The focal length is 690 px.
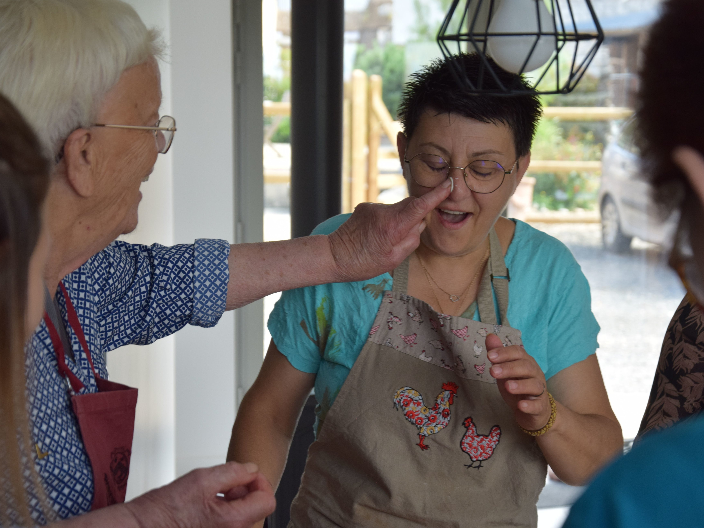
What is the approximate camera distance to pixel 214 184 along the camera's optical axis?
277 centimetres

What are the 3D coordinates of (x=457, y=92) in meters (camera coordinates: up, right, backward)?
(0.36, 0.22, -1.44)

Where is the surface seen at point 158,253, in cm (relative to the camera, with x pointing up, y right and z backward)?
(2, -41, -143)

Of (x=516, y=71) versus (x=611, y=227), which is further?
(x=611, y=227)

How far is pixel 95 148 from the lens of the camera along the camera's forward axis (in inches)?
45.3

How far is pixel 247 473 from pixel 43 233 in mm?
498

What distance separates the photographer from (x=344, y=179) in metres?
3.06

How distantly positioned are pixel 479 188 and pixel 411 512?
2.26ft

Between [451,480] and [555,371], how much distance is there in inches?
12.9

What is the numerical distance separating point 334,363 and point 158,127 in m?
0.63

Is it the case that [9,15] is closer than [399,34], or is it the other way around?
[9,15]

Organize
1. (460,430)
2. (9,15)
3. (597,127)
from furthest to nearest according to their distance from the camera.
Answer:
(597,127)
(460,430)
(9,15)

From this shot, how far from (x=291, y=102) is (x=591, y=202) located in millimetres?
1714

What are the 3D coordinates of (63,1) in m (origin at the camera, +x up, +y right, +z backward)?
(0.43, -0.48, -1.13)

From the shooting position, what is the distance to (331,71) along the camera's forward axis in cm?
242

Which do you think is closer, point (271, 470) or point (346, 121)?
point (271, 470)

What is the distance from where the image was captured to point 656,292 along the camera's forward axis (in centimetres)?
375

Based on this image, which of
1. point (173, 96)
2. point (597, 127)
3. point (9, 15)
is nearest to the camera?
point (9, 15)

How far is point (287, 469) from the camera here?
2.31m

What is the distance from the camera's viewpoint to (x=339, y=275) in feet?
4.89

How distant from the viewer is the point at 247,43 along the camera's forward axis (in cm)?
296

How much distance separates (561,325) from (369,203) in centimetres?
50

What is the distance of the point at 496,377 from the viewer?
1194 mm
